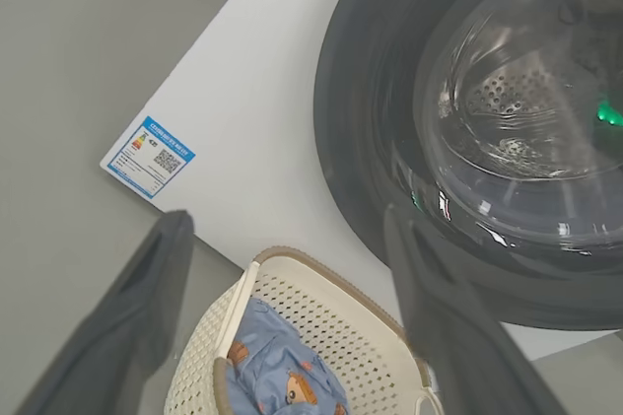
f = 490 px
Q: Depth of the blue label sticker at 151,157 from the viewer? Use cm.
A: Its depth is about 52.3 cm.
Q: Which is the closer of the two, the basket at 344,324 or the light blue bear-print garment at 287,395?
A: The light blue bear-print garment sits closer.
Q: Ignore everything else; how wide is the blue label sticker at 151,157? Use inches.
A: Somewhere near 2.4 in.
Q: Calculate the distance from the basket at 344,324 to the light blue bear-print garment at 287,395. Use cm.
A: Straight line: 12.5 cm.
